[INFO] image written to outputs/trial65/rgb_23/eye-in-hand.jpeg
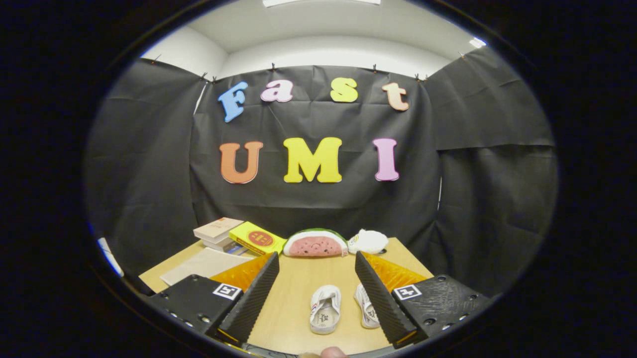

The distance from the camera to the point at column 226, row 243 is 0.591m.
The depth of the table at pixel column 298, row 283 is 0.462m.
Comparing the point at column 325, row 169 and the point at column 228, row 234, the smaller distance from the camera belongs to the point at column 228, row 234.
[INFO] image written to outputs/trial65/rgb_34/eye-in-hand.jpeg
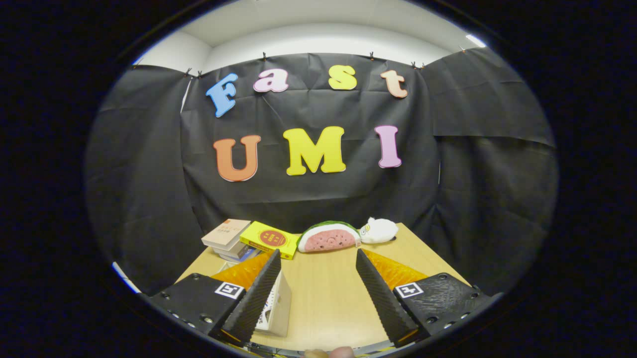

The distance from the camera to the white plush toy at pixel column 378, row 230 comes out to 0.693m.
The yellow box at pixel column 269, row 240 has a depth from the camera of 0.669m.
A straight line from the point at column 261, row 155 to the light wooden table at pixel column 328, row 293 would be 0.872m long.
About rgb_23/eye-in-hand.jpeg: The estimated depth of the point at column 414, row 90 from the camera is 0.907m.
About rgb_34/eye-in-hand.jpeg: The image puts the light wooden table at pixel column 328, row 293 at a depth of 0.416m.
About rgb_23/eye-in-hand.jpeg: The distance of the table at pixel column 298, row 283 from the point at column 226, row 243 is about 0.397m.
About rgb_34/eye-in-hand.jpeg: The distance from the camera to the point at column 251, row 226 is 0.724m.
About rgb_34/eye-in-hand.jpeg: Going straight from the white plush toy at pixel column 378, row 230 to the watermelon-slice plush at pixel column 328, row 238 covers 0.238m.
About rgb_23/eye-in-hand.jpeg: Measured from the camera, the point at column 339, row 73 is 0.908m away.
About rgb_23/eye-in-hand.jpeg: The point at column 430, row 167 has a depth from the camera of 0.930m.
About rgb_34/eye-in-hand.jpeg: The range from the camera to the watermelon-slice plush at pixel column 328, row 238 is 0.673m.
